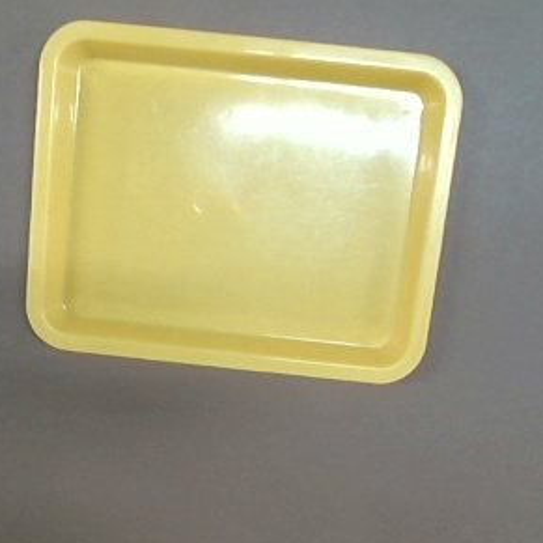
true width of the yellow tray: 33 cm
